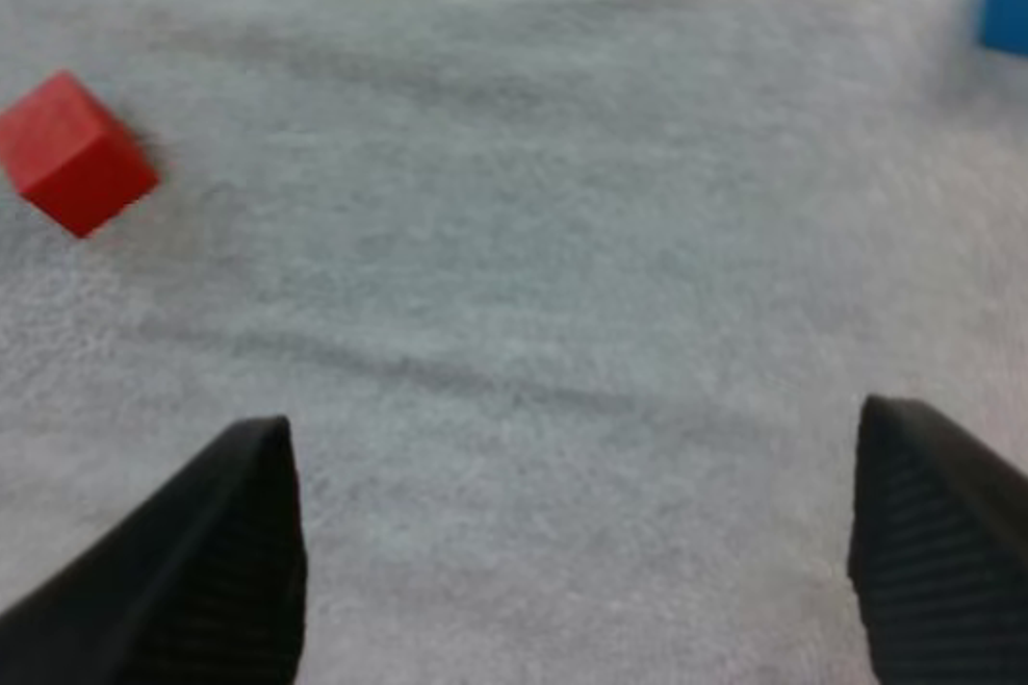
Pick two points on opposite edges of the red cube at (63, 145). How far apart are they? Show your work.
Real span: about 5.5 cm
Opposite edges: (27, 95), (113, 216)
Span in the image = sqrt((113 - 27)^2 + (216 - 95)^2) = 148 px
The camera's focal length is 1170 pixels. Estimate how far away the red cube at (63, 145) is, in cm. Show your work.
Distance from the camera = focal length * real span / span in the image = 1170 * 5.5 / 148 = 43.5 cm
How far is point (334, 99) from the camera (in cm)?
46.1
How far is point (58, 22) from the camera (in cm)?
51.3
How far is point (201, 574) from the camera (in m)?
0.092
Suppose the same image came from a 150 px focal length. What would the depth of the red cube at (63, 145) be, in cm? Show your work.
Distance from the camera = focal length * real span / span in the image = 150 * 5.5 / 148 = 5.6 cm
